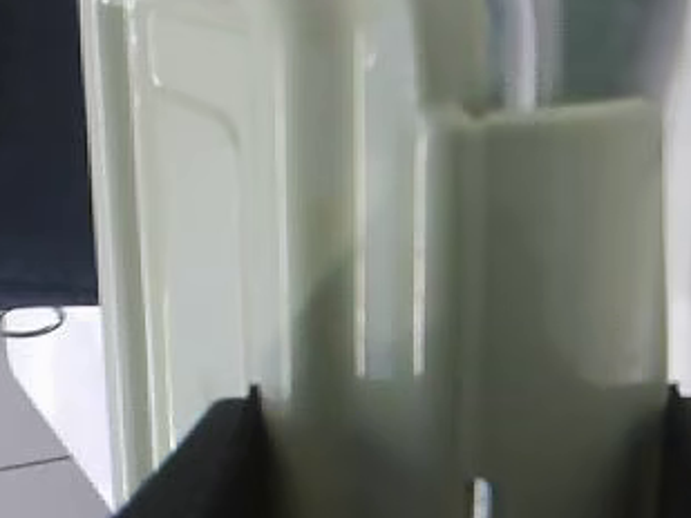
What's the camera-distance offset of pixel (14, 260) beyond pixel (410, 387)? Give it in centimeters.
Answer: I'd say 34.3 cm.
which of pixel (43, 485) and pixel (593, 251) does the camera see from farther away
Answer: Farther: pixel (43, 485)
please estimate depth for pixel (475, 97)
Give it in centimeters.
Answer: The camera is 8.6 cm from pixel (475, 97).
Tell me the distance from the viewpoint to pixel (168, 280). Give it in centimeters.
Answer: About 14.5 cm.
